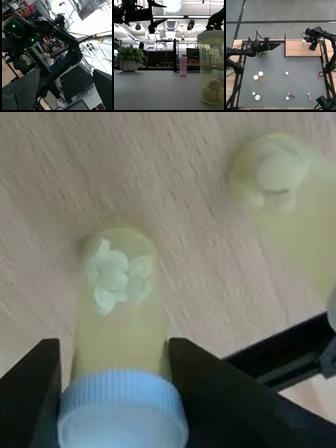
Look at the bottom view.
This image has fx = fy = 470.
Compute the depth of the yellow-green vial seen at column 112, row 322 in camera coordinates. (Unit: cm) 10.4 centimetres
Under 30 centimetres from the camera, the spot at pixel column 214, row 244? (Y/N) Y
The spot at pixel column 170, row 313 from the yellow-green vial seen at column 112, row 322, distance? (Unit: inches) 2.2 inches
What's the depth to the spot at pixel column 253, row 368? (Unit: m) 0.242 metres
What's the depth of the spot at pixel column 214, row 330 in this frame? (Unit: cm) 17.0 centimetres
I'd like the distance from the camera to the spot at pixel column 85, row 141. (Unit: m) 0.115 metres
